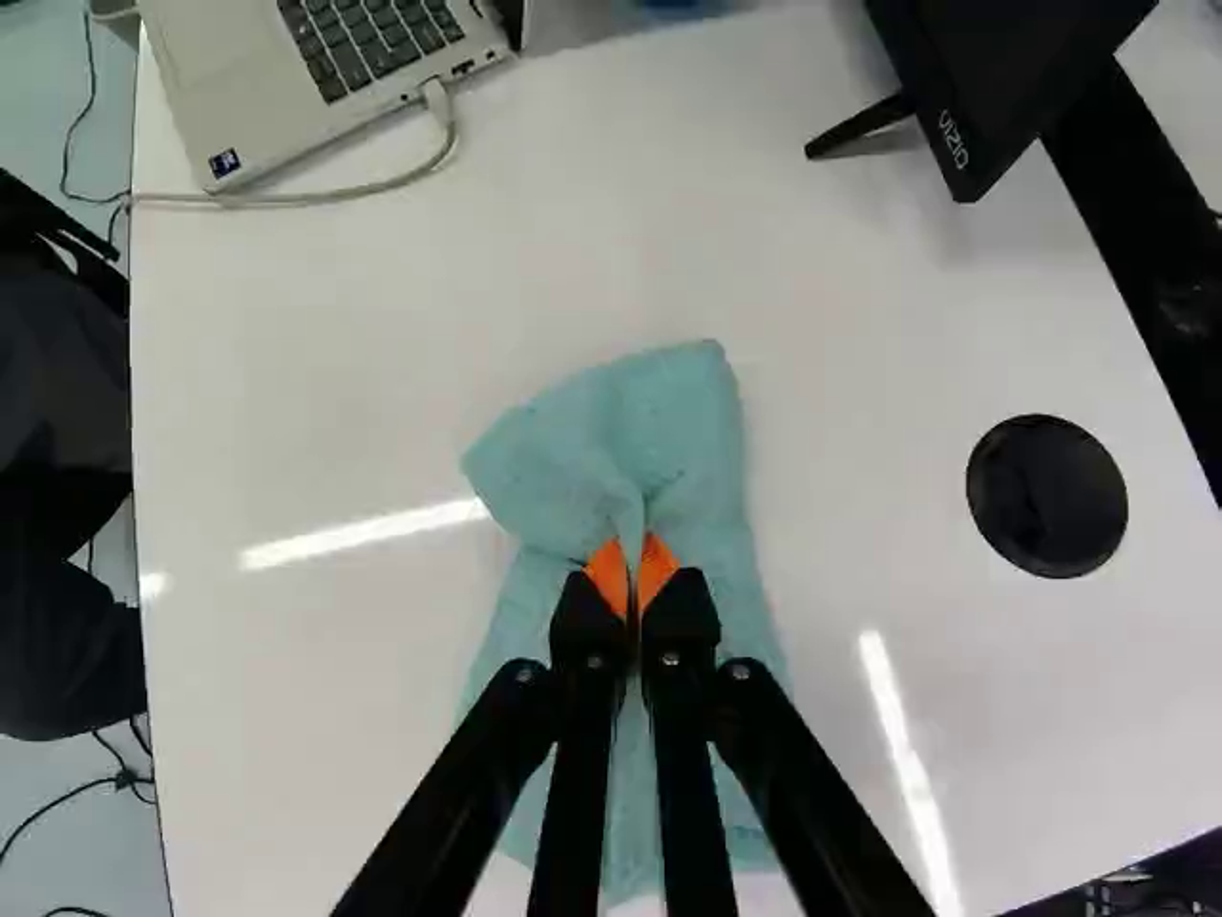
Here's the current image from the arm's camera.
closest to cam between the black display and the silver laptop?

That's the black display.

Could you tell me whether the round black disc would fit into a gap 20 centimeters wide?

Yes.

